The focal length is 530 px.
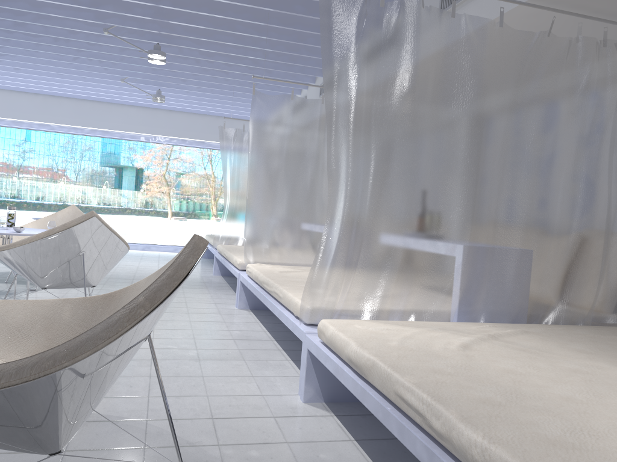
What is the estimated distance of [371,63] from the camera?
2.46 m

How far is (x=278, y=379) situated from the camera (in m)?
2.69

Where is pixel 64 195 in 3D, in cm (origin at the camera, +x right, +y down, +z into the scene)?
(-476, -70, 1042)

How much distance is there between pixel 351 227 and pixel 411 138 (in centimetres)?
51

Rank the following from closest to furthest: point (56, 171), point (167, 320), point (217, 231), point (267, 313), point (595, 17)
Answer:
point (595, 17) → point (167, 320) → point (267, 313) → point (217, 231) → point (56, 171)

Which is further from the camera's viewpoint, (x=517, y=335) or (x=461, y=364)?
(x=517, y=335)

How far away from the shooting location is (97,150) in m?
10.5

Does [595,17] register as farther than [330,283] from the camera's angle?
Yes

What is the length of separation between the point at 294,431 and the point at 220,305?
2.64 meters

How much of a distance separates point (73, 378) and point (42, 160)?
10.4m

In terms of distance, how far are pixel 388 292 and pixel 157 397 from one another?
3.70 ft

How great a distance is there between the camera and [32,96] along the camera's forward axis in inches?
338

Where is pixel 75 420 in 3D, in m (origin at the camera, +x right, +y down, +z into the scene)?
(-0.55, 0.45, 1.27)

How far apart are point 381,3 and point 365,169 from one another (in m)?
0.77

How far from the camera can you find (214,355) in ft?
9.94

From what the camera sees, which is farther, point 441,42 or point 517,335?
point 441,42

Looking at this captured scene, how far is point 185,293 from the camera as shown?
5.09m

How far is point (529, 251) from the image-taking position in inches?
107

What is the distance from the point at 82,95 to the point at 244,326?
6.55 metres

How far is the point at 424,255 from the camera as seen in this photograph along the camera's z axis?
8.51ft

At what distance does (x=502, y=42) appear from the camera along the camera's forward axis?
2.63 metres

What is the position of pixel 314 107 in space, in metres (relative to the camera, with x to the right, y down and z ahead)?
(0.05, -1.08, 4.68)

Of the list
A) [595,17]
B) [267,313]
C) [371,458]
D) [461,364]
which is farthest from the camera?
[267,313]
